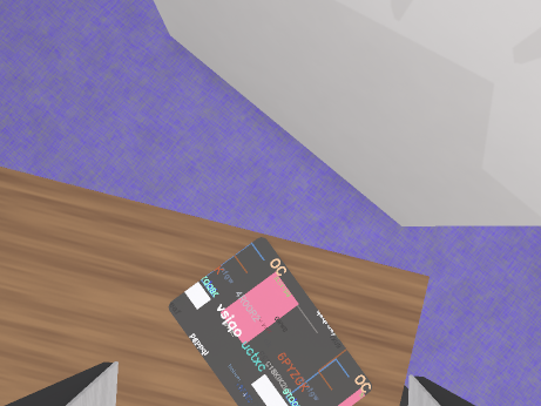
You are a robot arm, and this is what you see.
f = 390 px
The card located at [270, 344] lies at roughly 176 millimetres from the camera.
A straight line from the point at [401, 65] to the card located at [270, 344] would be 328 millimetres long.
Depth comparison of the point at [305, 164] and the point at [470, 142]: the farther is the point at [305, 164].
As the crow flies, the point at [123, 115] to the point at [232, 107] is 261 millimetres.
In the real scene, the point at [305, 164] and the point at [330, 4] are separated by 564 millimetres, point to point.
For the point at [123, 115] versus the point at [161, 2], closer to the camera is the point at [161, 2].
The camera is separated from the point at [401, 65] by 397 millimetres.
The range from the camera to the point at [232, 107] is 955 millimetres.
